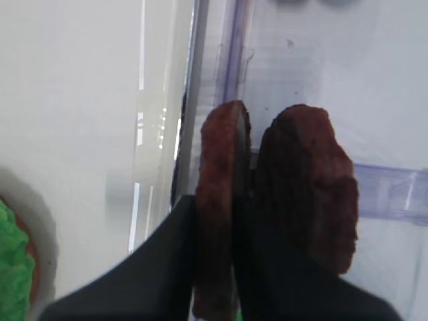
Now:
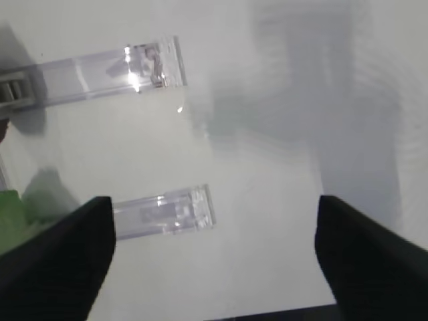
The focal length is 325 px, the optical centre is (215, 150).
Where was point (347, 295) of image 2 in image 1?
on the gripper
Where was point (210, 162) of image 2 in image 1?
out of view
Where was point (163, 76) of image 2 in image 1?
out of view
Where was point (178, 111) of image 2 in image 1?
out of view
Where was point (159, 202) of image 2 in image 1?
out of view
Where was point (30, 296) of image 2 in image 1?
on the gripper
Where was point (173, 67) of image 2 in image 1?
out of view
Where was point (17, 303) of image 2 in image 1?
on the gripper
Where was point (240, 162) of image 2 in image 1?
out of view
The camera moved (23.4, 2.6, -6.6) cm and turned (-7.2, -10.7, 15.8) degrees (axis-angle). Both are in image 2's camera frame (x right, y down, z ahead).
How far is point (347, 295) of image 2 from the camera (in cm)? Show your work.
In image 1: it moves with the camera, so can't triangulate
Estimated depth ≈ 9.9 cm
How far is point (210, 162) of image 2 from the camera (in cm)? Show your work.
In image 1: out of view, so can't triangulate
Estimated depth ≈ 27.1 cm
